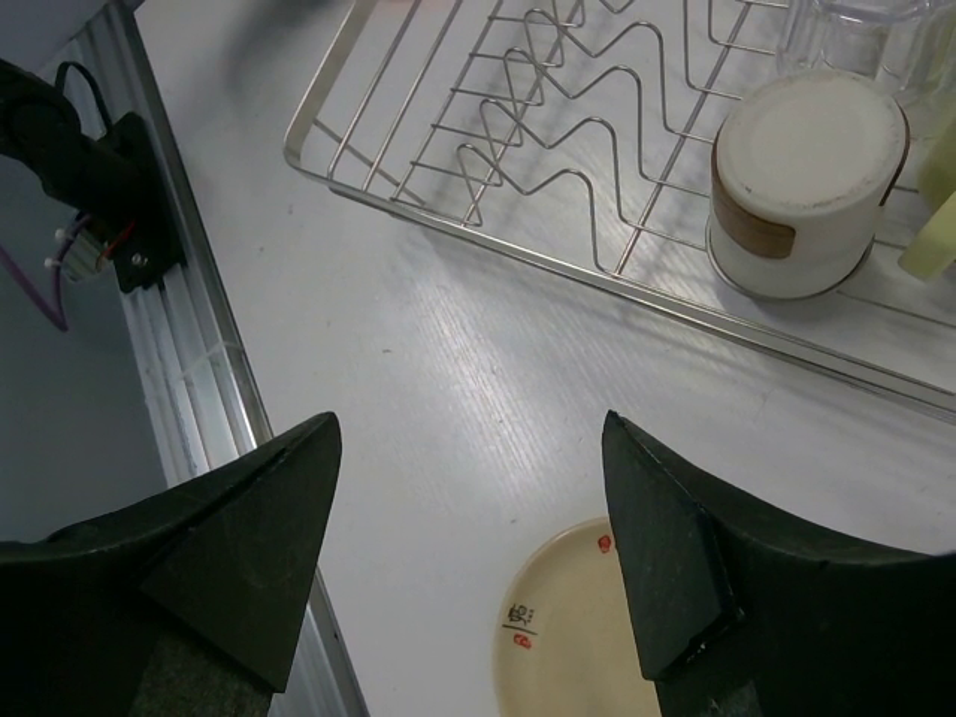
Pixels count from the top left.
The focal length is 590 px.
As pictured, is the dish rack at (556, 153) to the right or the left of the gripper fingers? Right
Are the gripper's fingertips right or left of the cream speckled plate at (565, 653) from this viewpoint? Left
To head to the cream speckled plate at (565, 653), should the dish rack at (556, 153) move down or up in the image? Down
